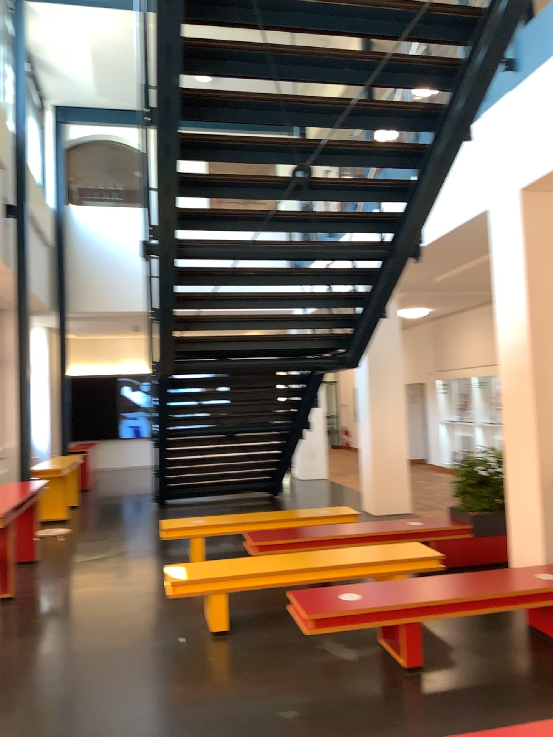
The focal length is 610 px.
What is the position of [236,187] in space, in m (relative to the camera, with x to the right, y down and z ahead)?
(-0.31, -1.35, 4.79)

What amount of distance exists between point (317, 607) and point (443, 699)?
90 centimetres

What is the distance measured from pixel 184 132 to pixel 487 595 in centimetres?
376

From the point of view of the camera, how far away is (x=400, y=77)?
4.22 metres

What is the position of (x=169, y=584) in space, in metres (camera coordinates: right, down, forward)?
(-0.81, 1.73, 4.73)

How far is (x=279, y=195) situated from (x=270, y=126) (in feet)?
2.08

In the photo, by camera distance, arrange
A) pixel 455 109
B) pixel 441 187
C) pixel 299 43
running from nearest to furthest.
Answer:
pixel 299 43, pixel 455 109, pixel 441 187

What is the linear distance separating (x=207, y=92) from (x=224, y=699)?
3825mm

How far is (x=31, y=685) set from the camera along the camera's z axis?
389 cm

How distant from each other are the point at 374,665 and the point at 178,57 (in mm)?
4121

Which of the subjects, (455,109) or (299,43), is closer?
(299,43)

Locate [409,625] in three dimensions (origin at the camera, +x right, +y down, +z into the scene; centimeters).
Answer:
(86, 170, 394)

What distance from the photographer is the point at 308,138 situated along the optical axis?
4.50 meters

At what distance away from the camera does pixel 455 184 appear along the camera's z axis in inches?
191

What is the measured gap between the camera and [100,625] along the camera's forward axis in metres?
4.80

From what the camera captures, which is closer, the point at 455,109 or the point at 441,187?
the point at 455,109

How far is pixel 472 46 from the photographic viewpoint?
13.3 ft

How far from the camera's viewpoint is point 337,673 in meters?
3.90

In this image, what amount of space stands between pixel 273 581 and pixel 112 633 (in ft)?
4.18

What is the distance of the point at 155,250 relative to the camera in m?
4.94

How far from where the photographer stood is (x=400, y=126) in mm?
4512

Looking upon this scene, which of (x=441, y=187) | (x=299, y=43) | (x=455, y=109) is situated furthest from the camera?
(x=441, y=187)
